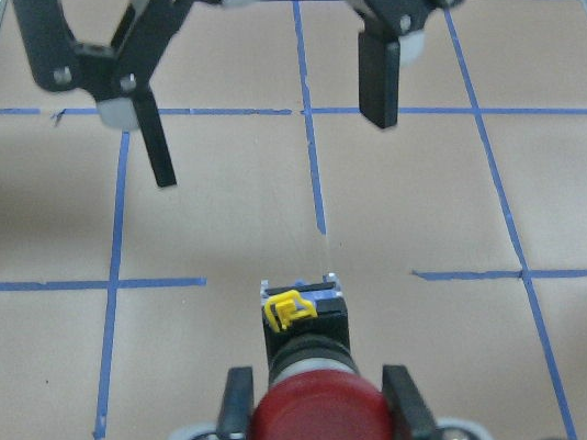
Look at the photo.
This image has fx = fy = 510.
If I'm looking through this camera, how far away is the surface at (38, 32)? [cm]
17.4 cm
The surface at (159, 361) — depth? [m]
0.521 m
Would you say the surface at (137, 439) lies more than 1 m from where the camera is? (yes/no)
No
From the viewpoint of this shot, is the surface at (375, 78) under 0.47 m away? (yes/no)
Yes
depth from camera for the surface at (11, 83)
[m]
0.656 m
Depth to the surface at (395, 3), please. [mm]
211 mm
